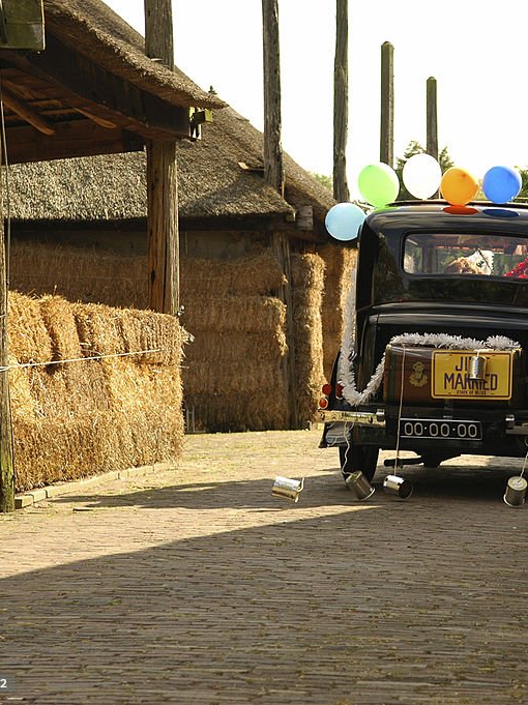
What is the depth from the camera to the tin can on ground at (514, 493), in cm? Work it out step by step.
Opposite edges: (515, 475), (515, 506)
Real size across the line of sight ≈ 25.2 cm
Apparent size = 506 - 475 = 31 px
Focal length ≈ 1370 px
Distance from the camera = focal length × real size / apparent size = 1370 × 25.2 / 31 = 1113.7 cm
